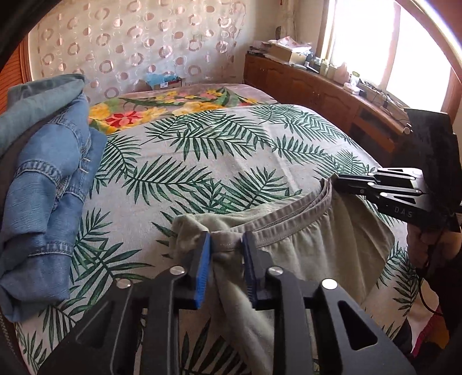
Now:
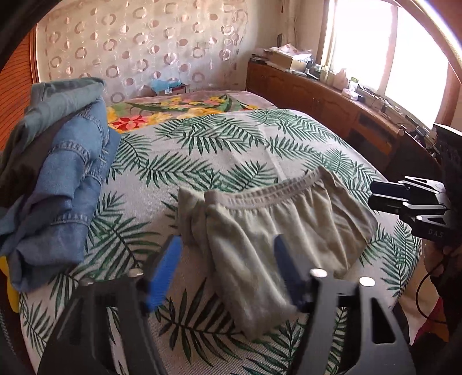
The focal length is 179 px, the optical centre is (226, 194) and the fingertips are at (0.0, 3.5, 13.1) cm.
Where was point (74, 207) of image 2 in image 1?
[50, 237]
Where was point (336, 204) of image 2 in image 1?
[355, 222]
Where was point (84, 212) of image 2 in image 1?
[64, 239]
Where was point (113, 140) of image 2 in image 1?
[97, 144]
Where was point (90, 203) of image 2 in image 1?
[70, 227]
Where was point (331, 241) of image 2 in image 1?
[351, 268]
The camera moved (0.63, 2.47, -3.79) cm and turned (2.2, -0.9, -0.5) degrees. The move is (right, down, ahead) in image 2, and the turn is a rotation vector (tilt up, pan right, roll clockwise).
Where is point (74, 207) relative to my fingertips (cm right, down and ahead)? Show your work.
Same point in image 1: (50, 237)
Lens distortion: too large to triangulate
Estimated depth: about 13.6 cm
Right of the camera: about -15.9 cm
Down from the camera: about 1.3 cm
Offset = (right, down, depth) - fingertips = (-15.9, 1.3, 13.6) - (0.0, 3.5, 13.1) = (-15.9, -2.2, 0.5) cm
Is that point where the fingertips would close? no
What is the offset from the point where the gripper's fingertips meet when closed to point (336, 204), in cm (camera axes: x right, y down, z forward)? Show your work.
Same point in image 1: (355, 222)
Lens distortion: too large to triangulate
Estimated depth: about 18.7 cm
Right of the camera: about 13.3 cm
Down from the camera: about 1.2 cm
Offset = (right, down, depth) - fingertips = (13.3, 1.2, 18.7) - (0.0, 3.5, 13.1) = (13.3, -2.3, 5.6) cm
Is that point where the fingertips would close? no
